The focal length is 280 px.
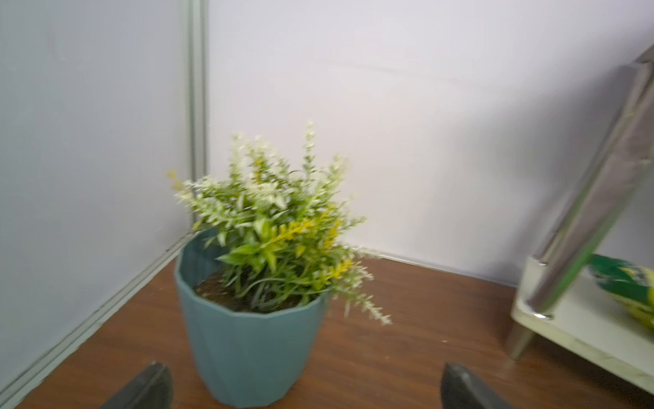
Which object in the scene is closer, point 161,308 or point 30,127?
point 30,127

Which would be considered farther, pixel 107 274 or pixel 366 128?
pixel 366 128

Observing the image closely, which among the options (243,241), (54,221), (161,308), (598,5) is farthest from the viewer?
(598,5)

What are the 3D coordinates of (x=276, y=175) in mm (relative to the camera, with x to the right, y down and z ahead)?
(-41, -21, 221)

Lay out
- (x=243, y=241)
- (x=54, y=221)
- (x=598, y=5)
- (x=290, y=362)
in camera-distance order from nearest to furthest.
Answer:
(x=243, y=241) → (x=290, y=362) → (x=54, y=221) → (x=598, y=5)

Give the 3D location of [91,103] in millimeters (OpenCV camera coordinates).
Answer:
(-259, -103, 287)

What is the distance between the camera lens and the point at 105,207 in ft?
1.061

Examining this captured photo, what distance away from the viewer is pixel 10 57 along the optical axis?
0.684 feet

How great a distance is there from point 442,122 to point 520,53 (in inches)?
4.80

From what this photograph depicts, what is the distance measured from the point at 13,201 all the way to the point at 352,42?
17.35 inches

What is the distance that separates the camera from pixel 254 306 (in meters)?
0.205

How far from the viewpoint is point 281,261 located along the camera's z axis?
19.9cm

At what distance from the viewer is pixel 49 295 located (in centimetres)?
26.6

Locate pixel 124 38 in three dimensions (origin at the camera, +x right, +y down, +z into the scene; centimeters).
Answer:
(-24.4, -18.7, 31.8)

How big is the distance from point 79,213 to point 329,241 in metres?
0.289

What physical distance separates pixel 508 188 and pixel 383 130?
0.217 m

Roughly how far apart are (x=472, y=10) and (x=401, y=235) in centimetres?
33.2

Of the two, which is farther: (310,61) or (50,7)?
(310,61)

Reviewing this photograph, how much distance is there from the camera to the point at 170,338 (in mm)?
286

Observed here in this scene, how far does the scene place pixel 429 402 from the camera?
0.286m

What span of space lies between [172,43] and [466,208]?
0.529 m

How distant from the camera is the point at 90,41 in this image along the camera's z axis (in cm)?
27.7

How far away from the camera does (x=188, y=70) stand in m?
0.448
